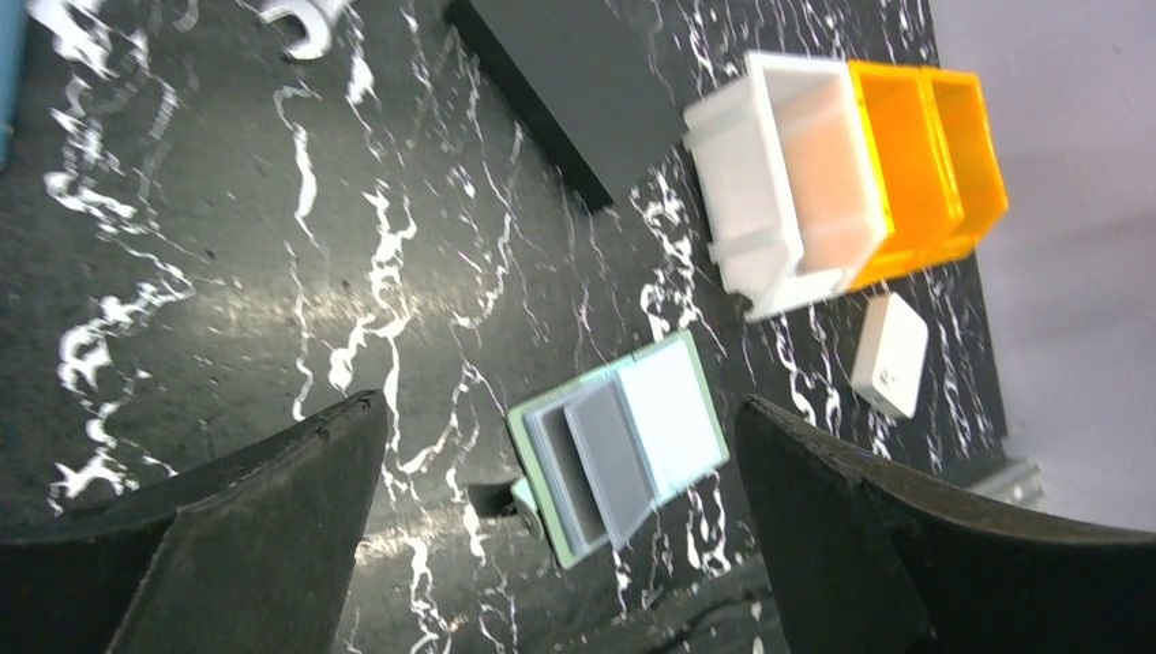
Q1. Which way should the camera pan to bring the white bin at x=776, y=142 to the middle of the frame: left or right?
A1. Right.

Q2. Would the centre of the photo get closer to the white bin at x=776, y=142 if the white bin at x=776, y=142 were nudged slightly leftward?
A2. Yes.

